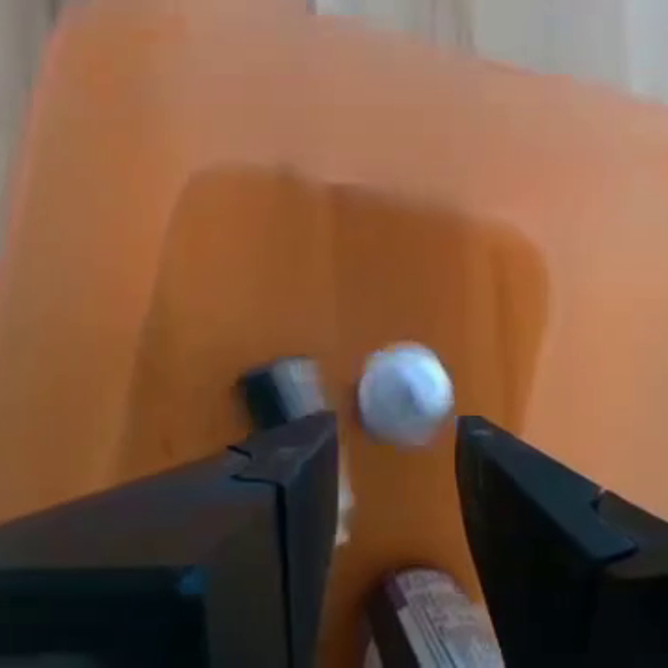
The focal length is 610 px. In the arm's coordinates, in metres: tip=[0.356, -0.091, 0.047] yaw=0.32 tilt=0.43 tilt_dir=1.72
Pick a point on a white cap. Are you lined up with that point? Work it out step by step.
White cap: pixel (403, 392)
Where the gripper would land: (373, 419)
Offset right in the picture ≈ 0.008 m
Offset up in the picture ≈ 0.007 m
Picture right, in the arm's axes = (cos(yaw), sin(yaw)) = (cos(0.32), sin(0.32)) = (0.949, 0.315)
Picture up, in the arm's axes = (-sin(yaw), cos(yaw)) = (-0.315, 0.949)
Move = offset right × picture right + offset up × picture up = 0.008 × (0.949, 0.315) + 0.007 × (-0.315, 0.949) = (0.005, 0.009) m
Target = tip + move = (0.356, -0.091) + (0.005, 0.009) = (0.361, -0.082) m
Length of the move = √(0.005² + 0.009²) = 0.010 m
Lined up (within 0.02 m)? 0.010 < 0.02, so yes
